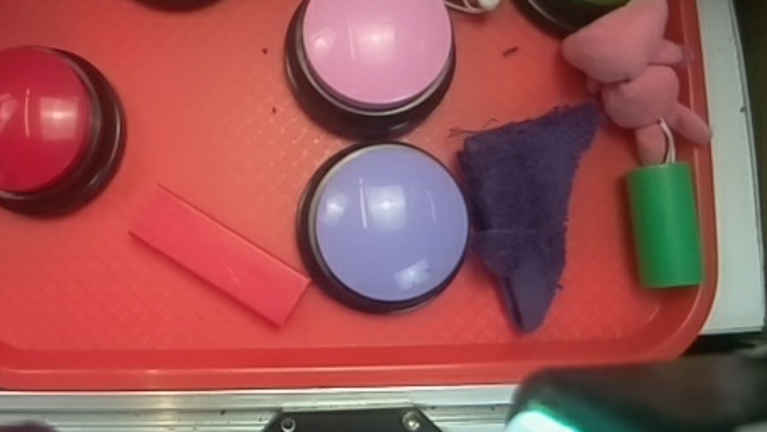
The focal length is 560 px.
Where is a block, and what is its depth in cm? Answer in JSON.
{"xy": [220, 256], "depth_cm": 27.5}
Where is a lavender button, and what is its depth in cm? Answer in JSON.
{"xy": [385, 221], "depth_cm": 26.0}
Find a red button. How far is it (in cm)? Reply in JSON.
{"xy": [31, 126], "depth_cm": 25.5}
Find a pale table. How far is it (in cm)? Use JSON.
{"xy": [739, 100], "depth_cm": 29.1}
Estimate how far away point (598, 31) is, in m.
0.26
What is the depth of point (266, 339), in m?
0.28
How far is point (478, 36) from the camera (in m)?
0.29
